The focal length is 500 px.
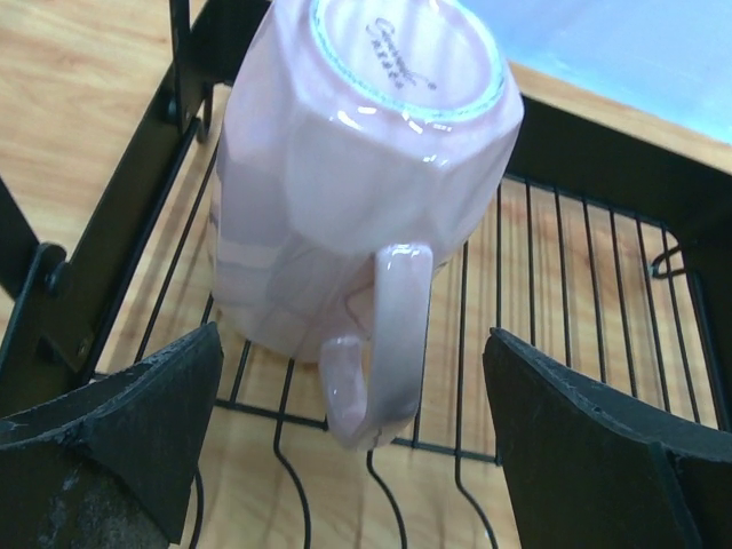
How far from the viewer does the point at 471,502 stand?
0.209 meters

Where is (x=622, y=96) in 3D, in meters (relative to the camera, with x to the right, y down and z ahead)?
(0.197, -0.136, 0.380)

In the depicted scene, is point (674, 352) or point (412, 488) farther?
point (674, 352)

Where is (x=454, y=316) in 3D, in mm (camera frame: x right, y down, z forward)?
(44, 21, 248)

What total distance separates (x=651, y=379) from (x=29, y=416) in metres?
0.284

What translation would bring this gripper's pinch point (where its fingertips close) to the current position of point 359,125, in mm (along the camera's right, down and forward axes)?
(3, -52, -39)

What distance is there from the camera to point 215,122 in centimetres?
25.8

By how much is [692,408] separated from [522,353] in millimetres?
210

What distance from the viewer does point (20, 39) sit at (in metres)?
0.246

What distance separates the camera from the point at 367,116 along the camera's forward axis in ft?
0.363

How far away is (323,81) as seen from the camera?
0.111 metres

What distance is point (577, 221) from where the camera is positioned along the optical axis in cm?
30.5

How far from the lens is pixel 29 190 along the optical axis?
213 millimetres

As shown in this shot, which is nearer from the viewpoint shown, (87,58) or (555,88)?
(87,58)

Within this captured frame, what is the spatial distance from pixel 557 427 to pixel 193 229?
184 mm

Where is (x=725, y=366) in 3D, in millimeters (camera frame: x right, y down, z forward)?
(189, 48, 260)

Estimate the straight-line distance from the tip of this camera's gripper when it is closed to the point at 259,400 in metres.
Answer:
0.075

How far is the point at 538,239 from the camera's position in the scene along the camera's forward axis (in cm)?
28.9

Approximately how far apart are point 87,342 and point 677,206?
1.064ft

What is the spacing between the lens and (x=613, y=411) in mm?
87

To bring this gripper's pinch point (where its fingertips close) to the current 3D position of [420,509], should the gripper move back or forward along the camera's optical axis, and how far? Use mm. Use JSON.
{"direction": "forward", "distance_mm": 53}

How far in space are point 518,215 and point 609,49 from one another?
0.525 feet

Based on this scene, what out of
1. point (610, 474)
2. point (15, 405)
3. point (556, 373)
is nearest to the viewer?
point (610, 474)

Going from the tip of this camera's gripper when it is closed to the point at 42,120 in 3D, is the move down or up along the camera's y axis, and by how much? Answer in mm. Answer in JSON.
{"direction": "up", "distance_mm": 92}

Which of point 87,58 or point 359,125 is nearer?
point 359,125

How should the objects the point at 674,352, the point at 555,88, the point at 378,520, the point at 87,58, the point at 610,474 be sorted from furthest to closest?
the point at 555,88, the point at 674,352, the point at 87,58, the point at 378,520, the point at 610,474

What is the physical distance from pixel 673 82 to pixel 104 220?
39.1cm
